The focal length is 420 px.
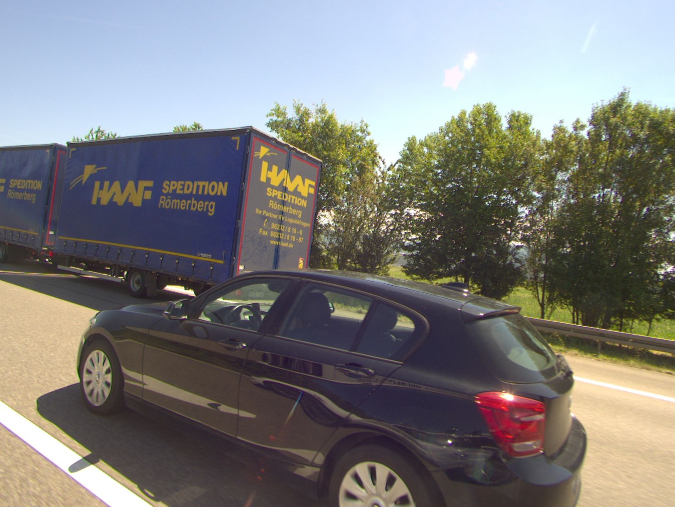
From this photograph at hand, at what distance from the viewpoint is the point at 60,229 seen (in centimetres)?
1298

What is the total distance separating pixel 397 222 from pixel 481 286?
4.94 meters

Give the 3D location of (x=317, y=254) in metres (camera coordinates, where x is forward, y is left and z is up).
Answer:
(9.68, 0.45, -0.02)

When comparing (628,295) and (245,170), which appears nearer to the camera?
(245,170)

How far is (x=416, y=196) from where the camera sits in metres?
20.4

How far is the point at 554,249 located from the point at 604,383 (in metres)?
8.60

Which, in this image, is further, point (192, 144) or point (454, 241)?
point (454, 241)

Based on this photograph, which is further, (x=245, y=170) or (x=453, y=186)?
(x=453, y=186)

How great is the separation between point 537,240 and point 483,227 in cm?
246

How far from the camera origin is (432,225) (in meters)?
18.1

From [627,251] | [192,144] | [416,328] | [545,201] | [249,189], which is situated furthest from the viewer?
[545,201]

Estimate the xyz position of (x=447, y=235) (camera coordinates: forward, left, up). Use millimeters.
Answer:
(17643, -4729, 740)

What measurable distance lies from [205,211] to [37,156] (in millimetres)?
8649

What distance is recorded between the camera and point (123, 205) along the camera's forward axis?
36.6 ft

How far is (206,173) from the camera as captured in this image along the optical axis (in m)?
9.49

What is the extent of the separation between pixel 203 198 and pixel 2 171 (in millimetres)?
10914

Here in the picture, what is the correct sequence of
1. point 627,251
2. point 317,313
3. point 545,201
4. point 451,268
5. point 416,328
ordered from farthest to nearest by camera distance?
point 451,268 > point 545,201 > point 627,251 > point 317,313 > point 416,328

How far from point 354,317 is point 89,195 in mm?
11089

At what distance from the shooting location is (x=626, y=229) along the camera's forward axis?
535 inches

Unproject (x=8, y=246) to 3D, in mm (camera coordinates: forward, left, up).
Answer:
(15252, 11535, 231)

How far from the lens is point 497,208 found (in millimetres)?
17342

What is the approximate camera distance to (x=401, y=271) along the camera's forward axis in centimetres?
1978

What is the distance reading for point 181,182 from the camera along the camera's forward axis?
392 inches
